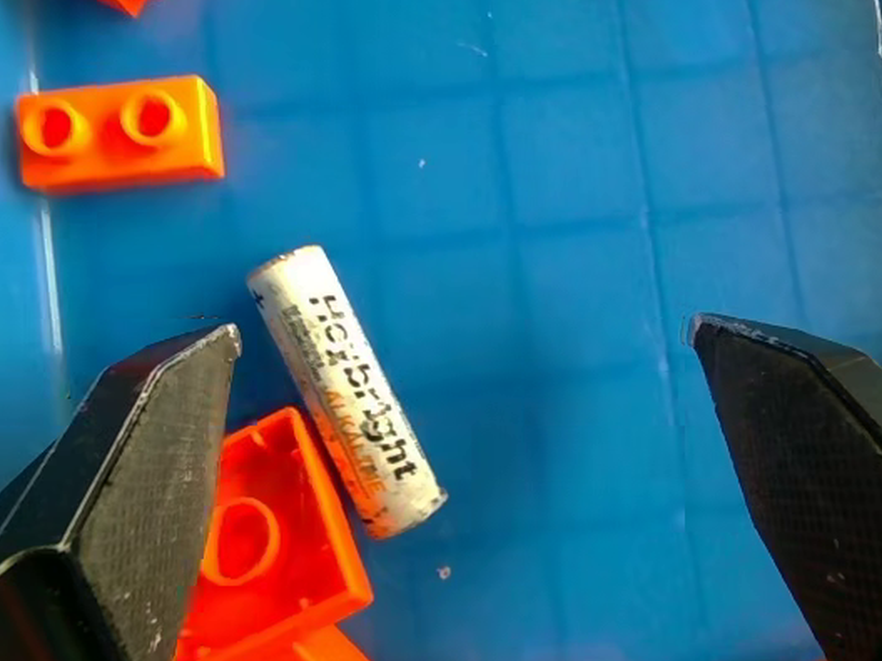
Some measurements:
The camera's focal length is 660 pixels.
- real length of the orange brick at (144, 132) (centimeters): 3
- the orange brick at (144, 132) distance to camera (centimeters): 11
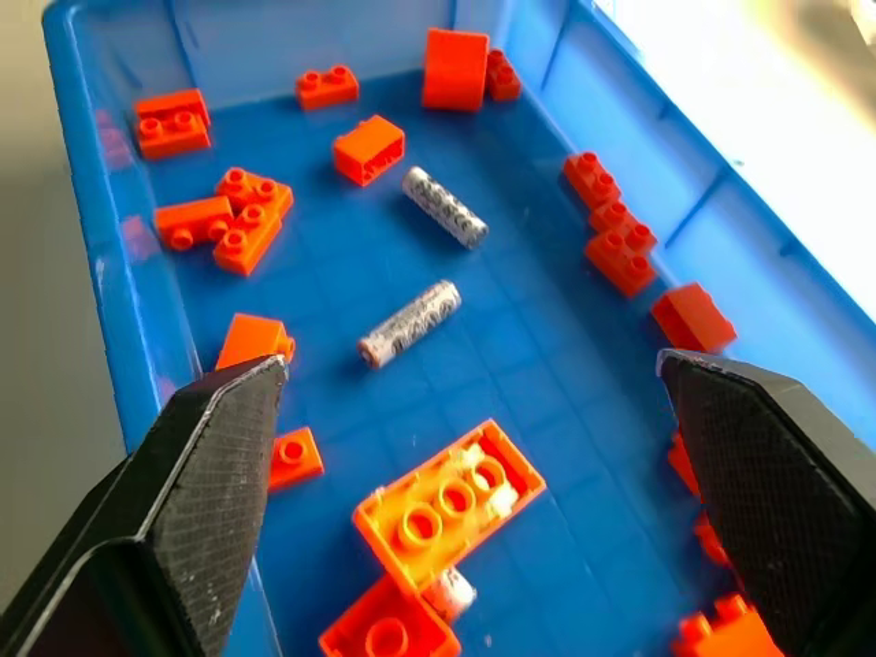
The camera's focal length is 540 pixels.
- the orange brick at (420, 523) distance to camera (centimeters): 17
